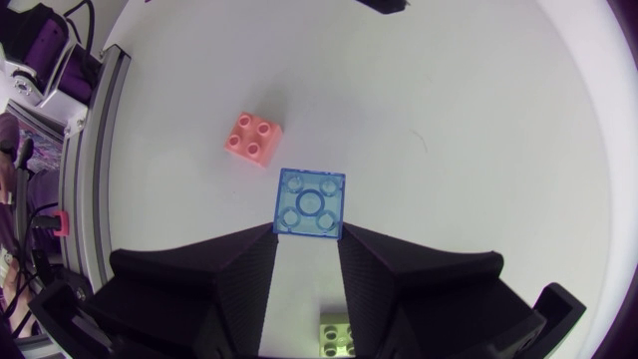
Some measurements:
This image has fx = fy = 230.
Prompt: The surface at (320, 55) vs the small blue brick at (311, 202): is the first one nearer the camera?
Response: No

